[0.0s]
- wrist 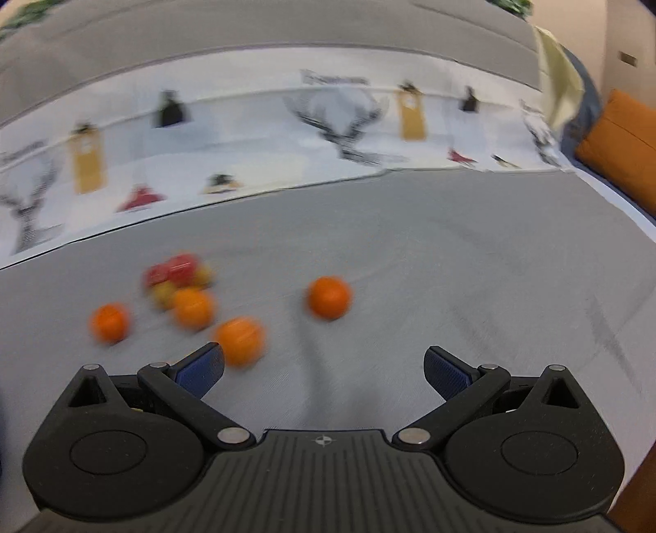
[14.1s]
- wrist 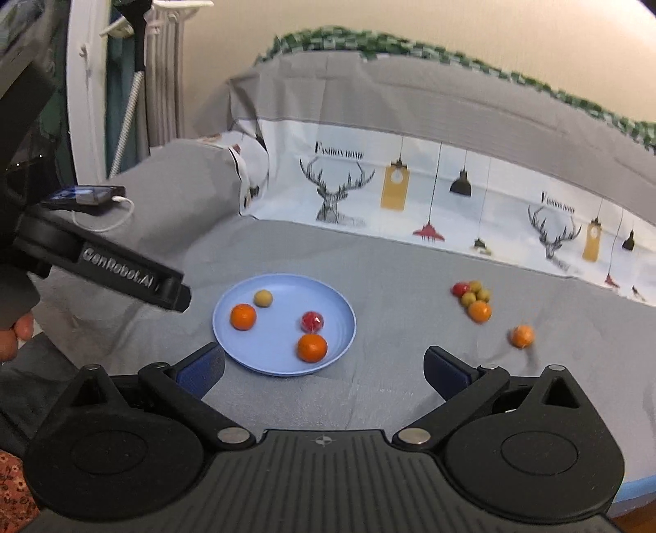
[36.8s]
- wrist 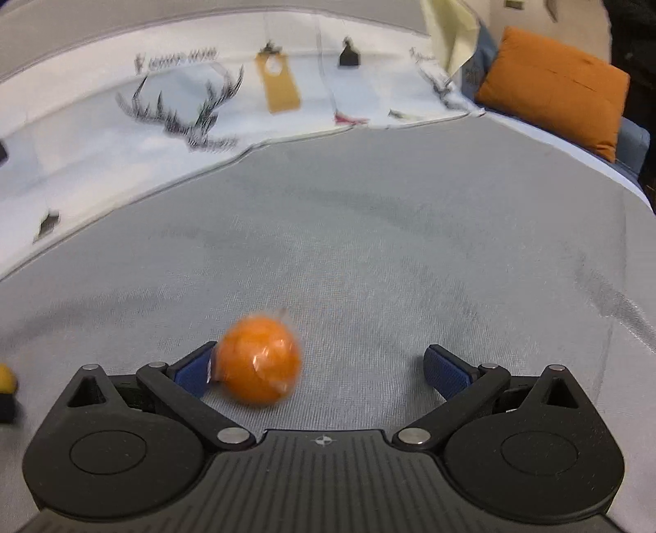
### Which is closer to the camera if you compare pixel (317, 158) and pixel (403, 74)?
pixel (317, 158)

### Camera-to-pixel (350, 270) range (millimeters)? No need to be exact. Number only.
180

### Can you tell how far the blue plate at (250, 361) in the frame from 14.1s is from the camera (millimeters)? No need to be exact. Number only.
373

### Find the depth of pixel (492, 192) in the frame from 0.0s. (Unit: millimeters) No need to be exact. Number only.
454

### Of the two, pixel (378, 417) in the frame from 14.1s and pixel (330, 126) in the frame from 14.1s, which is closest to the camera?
pixel (378, 417) in the frame from 14.1s

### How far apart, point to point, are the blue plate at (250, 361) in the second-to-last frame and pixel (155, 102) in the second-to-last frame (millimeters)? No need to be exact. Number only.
890

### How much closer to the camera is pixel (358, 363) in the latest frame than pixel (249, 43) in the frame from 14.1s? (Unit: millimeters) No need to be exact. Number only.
662

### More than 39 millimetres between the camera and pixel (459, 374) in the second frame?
Yes

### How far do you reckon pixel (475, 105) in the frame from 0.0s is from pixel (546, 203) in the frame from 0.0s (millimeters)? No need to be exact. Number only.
287

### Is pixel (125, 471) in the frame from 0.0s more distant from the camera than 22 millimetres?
Yes

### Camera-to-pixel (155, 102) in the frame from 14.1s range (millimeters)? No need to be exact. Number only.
761

